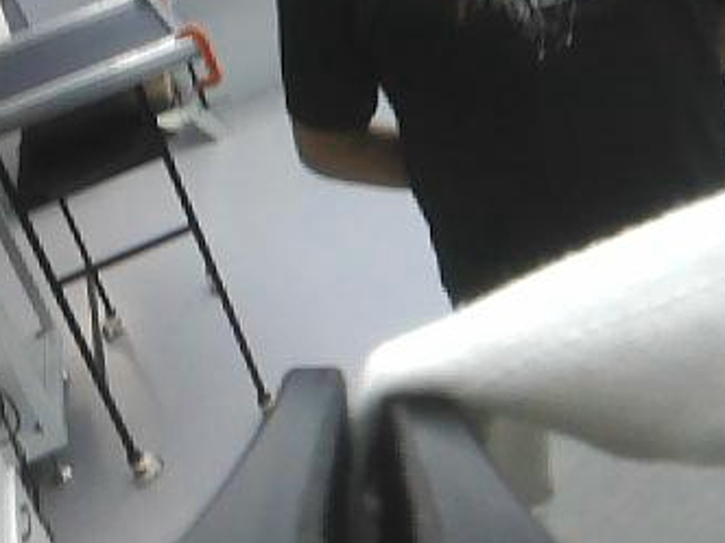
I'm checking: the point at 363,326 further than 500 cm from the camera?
No
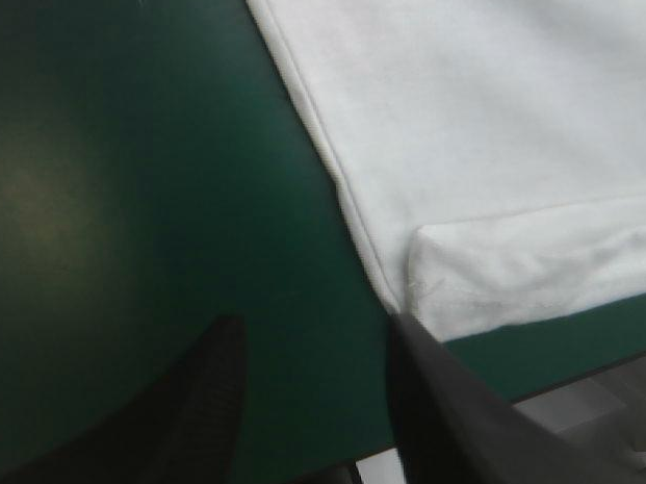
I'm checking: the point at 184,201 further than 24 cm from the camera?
No
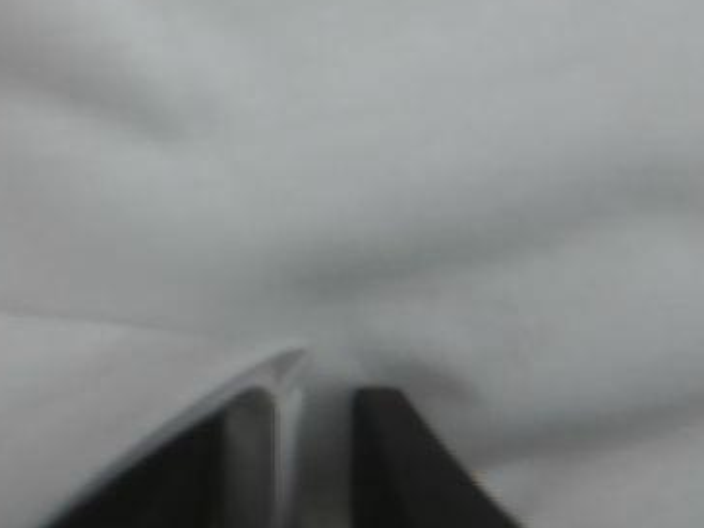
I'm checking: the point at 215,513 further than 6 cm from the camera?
Yes
